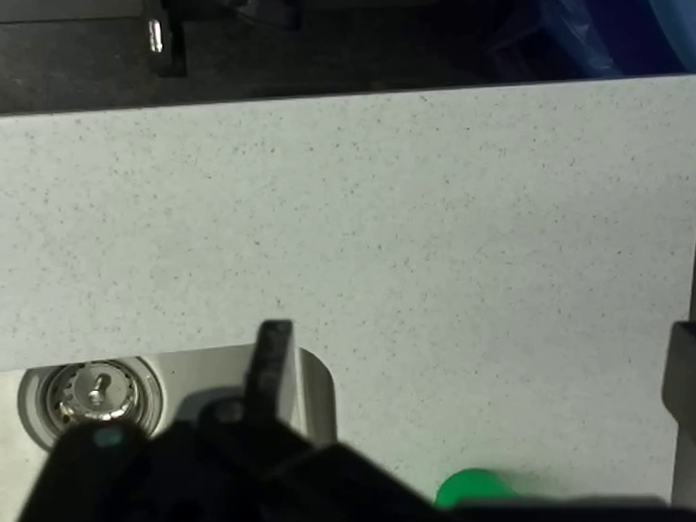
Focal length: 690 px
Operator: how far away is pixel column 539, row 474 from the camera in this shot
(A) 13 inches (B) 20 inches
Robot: (B)
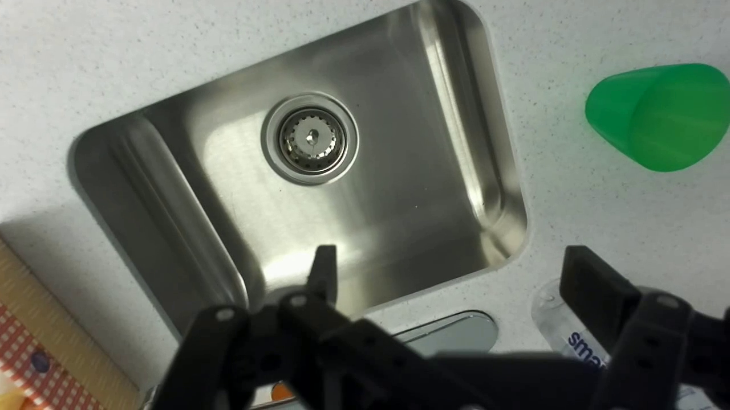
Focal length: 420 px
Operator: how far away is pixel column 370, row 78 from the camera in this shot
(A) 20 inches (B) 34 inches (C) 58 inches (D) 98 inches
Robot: (A)
